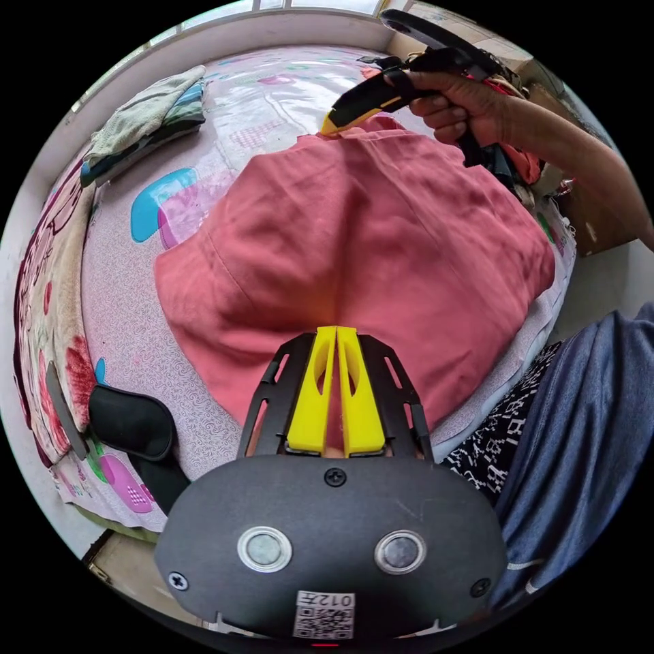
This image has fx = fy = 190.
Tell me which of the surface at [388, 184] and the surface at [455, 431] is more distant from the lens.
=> surface at [455, 431]
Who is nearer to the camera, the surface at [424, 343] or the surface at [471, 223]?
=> surface at [424, 343]
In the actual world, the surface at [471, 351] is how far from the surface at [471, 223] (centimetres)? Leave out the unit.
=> 21
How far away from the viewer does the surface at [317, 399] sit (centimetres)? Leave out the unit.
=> 8
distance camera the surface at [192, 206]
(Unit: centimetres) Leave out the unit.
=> 20
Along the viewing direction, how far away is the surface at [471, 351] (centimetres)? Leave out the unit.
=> 19
